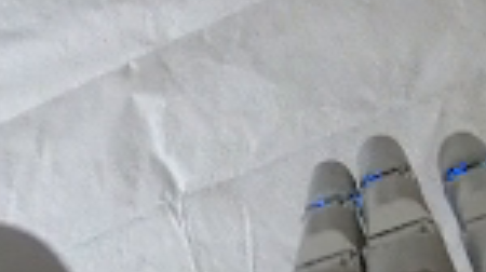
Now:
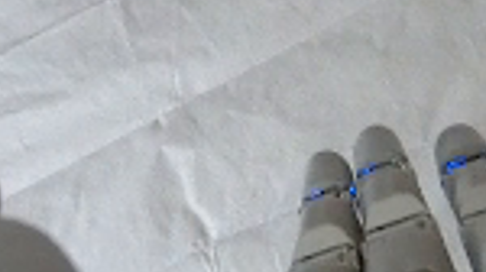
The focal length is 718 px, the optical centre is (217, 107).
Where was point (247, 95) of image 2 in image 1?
[224, 43]
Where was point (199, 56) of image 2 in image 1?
out of view
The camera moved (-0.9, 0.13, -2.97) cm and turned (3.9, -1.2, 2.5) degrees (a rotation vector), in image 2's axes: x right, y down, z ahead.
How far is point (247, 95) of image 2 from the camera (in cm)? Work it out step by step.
Match in image 1: (224, 43)
Lens distortion: small, but non-square pixels can throw off triangulation
Estimated depth ≈ 61.8 cm
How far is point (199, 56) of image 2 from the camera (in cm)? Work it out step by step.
Match in image 1: out of view, so can't triangulate
Estimated depth ≈ 63.5 cm
